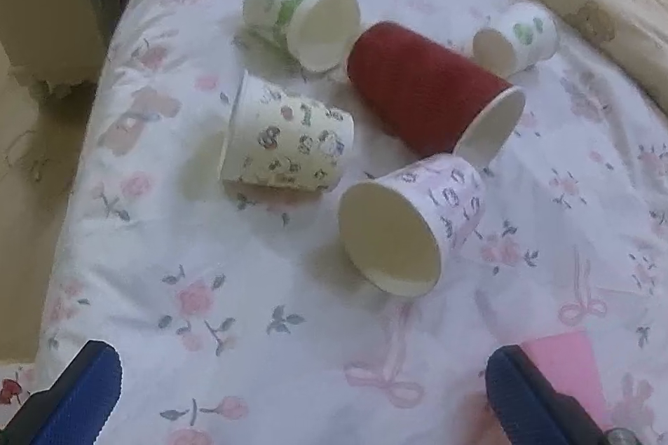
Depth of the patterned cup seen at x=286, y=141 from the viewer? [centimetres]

23.7

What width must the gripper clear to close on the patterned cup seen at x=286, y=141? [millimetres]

70

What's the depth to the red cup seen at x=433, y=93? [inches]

10.3

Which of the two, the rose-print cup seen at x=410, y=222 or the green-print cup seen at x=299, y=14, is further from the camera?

green-print cup

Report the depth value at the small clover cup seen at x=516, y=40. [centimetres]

33.9

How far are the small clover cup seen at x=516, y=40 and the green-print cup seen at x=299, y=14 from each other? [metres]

0.206

